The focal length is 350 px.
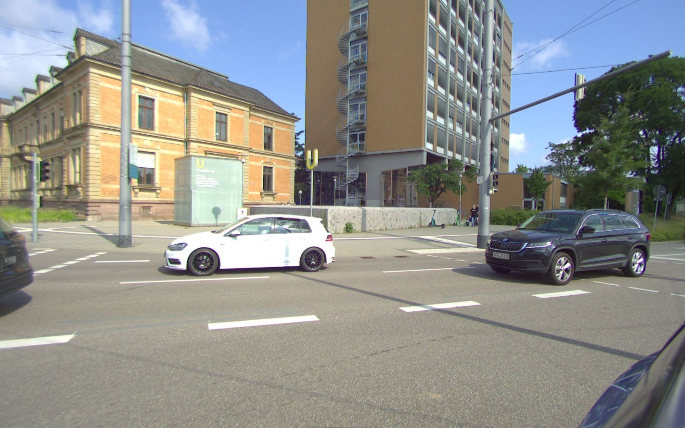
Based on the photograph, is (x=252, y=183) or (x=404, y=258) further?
(x=252, y=183)

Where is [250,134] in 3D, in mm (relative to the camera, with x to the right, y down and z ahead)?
(-8714, -7201, 35387)

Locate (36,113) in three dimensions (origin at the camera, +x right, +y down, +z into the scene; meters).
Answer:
(-29.89, -9.21, 35.07)

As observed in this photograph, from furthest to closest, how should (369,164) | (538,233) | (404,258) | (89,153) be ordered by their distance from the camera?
(369,164) → (89,153) → (404,258) → (538,233)

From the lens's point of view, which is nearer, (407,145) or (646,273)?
(646,273)

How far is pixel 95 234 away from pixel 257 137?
2154cm

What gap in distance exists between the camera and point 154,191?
27.9 metres

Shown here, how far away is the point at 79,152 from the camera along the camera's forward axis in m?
25.0

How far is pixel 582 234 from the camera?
8.00 m

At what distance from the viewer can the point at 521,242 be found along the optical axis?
7.85 metres

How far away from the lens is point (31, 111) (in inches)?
1402

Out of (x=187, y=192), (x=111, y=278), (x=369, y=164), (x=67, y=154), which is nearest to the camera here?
(x=111, y=278)

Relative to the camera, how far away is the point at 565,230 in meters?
8.09

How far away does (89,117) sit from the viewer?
24529mm

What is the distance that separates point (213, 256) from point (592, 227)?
8628 millimetres

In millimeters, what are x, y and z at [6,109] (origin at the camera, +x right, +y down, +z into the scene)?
(-41838, -12165, 44676)

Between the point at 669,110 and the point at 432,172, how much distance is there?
26.5m

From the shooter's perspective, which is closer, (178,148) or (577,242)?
(577,242)

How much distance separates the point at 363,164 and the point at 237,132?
16.7 m

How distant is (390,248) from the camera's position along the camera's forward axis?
14.3 metres

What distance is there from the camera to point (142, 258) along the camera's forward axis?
34.1ft

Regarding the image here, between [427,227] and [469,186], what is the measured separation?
1863 cm

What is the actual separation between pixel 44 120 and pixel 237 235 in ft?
119
